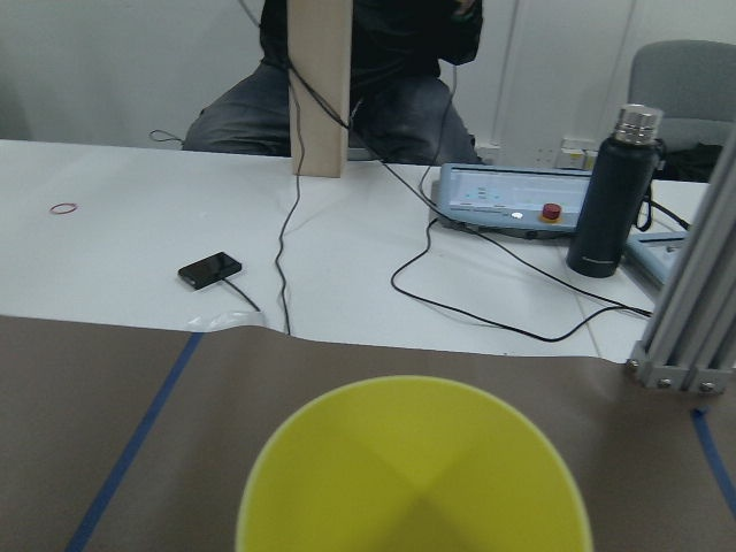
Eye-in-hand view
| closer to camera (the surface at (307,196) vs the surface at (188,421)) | The surface at (188,421). |
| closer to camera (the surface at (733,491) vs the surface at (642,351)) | The surface at (733,491). |
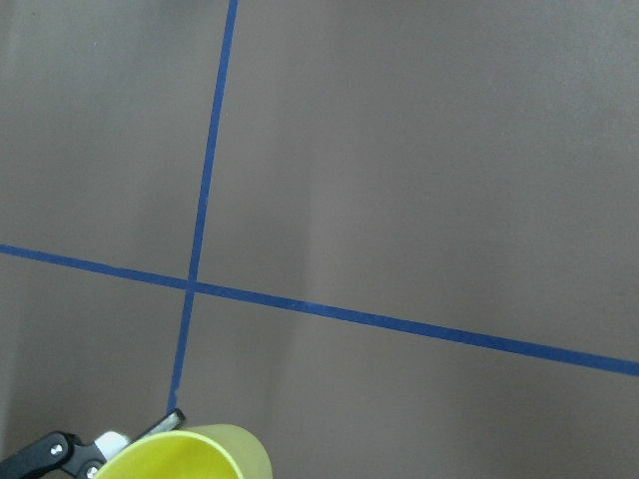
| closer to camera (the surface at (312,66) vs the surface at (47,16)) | The surface at (312,66). |
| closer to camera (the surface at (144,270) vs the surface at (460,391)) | The surface at (460,391). |
